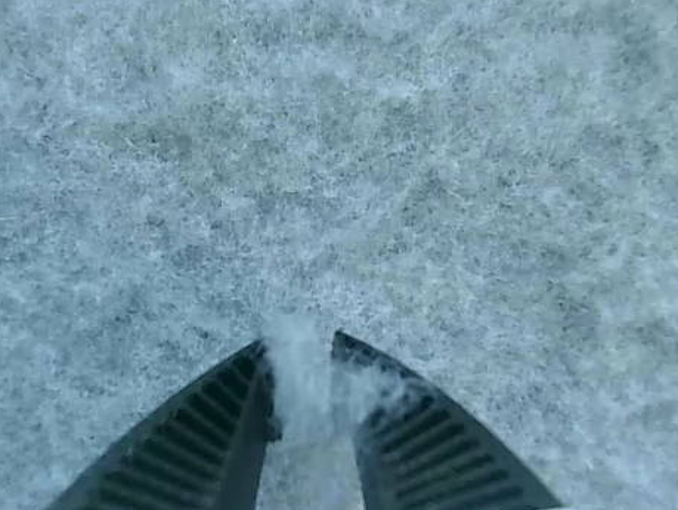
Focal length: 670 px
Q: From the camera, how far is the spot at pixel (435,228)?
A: 13.7 centimeters.
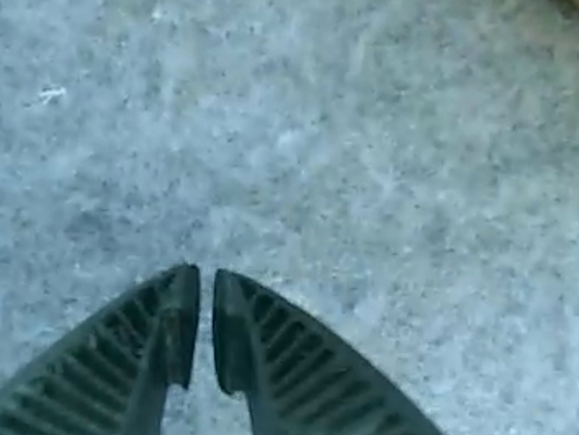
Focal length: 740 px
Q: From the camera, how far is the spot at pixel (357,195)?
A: 14.7 centimeters.
